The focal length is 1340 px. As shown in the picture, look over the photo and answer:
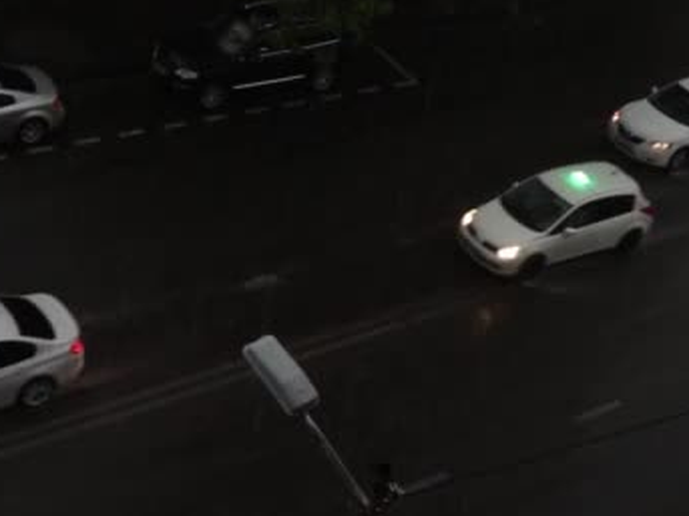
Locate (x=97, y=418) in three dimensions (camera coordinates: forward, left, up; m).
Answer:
(18.71, 3.45, -2.24)

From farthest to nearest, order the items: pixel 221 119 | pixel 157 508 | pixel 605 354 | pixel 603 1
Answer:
pixel 603 1 → pixel 221 119 → pixel 605 354 → pixel 157 508

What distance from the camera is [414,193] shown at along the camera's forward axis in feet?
80.2

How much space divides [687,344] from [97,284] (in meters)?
9.46

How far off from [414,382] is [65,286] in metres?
5.69

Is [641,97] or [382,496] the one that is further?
[641,97]

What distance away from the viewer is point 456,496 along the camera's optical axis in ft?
60.4

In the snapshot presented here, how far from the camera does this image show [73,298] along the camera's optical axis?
68.2 feet

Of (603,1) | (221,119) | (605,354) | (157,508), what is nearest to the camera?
(157,508)

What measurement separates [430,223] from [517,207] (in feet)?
5.64

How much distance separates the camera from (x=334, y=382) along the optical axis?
786 inches

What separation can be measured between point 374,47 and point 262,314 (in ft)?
32.7

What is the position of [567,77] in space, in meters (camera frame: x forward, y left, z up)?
(29.04, -4.83, 3.92)

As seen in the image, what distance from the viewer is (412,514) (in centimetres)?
1808

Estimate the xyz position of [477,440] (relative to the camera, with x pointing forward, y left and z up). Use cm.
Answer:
(1928, -190, -262)

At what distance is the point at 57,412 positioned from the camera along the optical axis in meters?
18.7

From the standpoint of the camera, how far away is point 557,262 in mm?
22842

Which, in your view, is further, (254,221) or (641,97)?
(641,97)

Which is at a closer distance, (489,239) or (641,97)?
(489,239)

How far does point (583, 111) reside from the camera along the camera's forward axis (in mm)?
27826

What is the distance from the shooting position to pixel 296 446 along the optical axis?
18.8 metres

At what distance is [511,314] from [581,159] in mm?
5539

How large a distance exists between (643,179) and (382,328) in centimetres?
741
